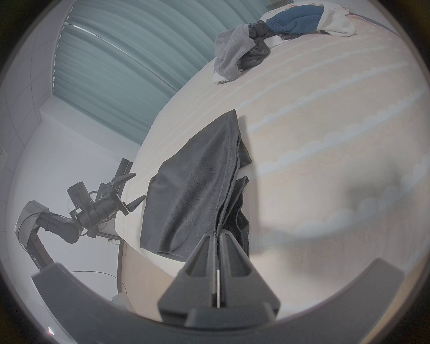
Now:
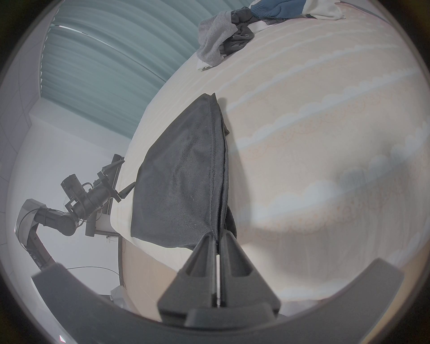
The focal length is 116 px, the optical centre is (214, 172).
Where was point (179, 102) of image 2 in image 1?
[195, 114]
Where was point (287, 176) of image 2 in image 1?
[312, 204]
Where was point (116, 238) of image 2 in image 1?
[118, 241]
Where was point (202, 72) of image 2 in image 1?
[218, 85]
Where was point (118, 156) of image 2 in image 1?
[125, 160]
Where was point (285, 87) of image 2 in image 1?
[309, 112]
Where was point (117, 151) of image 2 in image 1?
[126, 155]
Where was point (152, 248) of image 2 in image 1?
[163, 261]
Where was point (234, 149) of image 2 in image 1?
[259, 173]
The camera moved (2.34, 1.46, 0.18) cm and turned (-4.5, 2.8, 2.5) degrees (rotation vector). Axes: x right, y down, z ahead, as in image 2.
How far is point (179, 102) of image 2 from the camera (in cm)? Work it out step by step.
Match in image 1: (195, 114)
Lens distortion: too large to triangulate
Depth by eye ~ 33.4 cm
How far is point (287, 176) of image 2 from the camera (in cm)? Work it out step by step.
Match in image 1: (312, 204)
Lens distortion: too large to triangulate
Depth by eye ~ 8.6 cm
